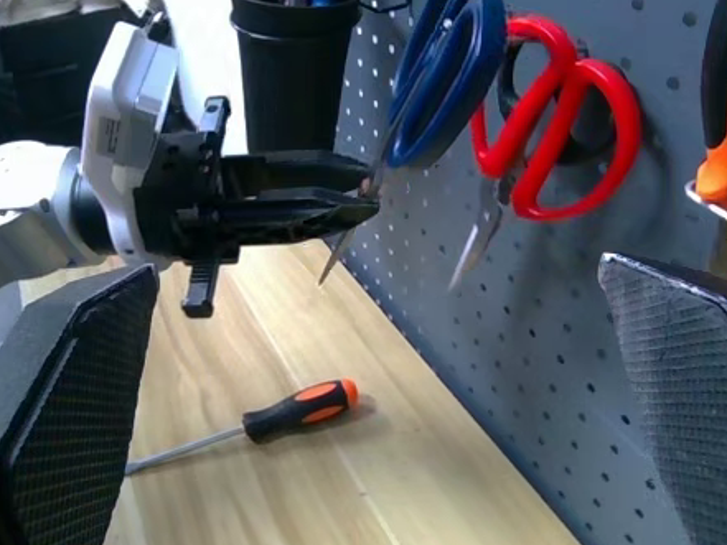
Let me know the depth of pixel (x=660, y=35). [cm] 25.4 centimetres
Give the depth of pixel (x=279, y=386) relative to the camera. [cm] 49.4 centimetres
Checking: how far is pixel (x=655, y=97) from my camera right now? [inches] 10.4 inches
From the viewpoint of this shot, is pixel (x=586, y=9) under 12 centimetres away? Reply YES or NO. NO
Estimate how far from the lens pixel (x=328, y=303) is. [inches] 22.6 inches
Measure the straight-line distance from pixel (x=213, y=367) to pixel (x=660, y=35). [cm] 38.5 centimetres
